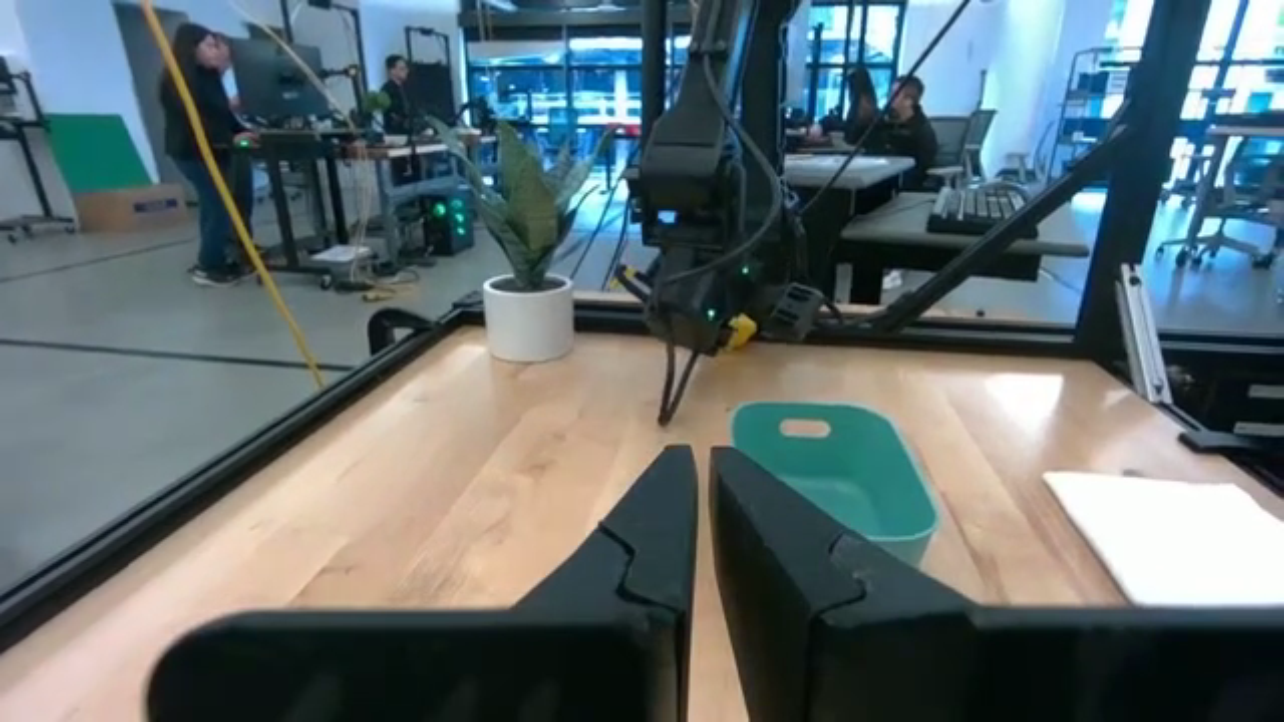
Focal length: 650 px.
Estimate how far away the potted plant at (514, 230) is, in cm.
64.7
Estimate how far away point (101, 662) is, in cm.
30.3
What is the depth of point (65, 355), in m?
2.955
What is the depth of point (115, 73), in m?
4.870
